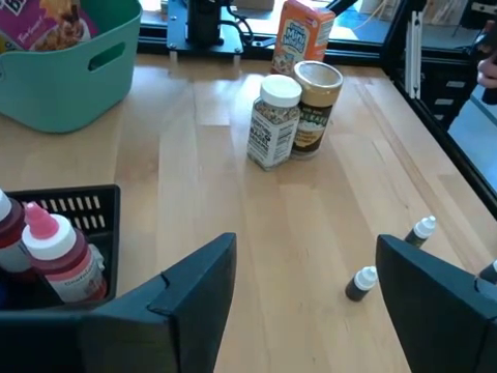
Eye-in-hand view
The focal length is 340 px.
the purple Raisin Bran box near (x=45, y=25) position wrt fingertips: Left: 0.252 meters / up: 0.099 meters / forward: 0.289 meters
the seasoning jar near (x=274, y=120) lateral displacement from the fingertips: Left: 0.011 meters
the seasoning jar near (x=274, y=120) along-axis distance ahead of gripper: 0.275 meters
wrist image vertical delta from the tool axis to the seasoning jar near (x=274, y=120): Up: 0.001 meters
